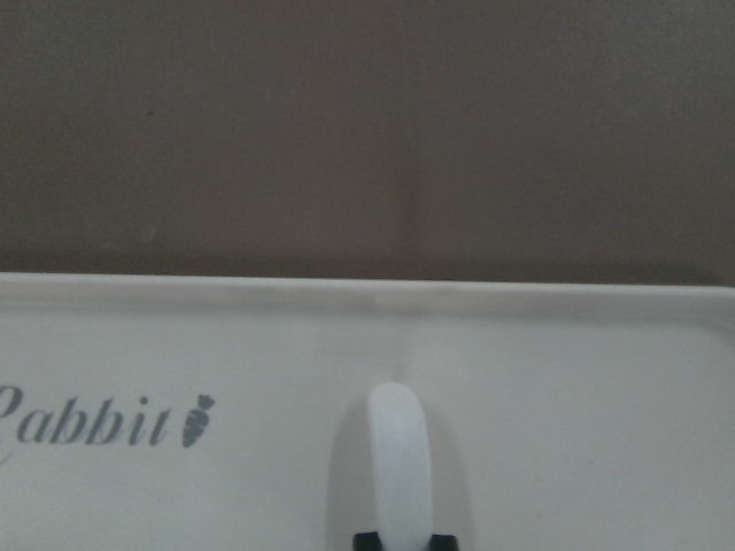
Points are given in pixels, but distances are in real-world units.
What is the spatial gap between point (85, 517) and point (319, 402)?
3.24 inches

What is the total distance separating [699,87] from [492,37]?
73mm

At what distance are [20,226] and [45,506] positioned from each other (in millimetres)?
91

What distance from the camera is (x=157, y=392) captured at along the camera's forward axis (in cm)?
17.1

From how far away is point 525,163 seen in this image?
0.179 metres

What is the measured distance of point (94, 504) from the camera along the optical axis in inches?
6.64

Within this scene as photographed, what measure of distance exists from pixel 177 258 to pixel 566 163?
133mm

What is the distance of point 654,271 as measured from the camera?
0.177m

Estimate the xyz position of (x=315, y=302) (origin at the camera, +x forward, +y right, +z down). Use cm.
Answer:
(17.2, -1.7, 0.8)

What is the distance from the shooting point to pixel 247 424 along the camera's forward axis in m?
0.170

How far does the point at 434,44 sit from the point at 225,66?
71 mm

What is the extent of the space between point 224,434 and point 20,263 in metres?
0.088

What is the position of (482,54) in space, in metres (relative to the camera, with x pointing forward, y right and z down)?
(0.181, 0.039, -0.076)

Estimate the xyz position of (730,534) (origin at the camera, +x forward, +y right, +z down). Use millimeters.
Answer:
(167, 114, 81)

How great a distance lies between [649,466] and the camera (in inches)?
6.66

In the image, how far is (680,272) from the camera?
177 millimetres

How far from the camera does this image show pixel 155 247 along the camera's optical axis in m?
0.175

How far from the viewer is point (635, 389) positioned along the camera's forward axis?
0.562 feet
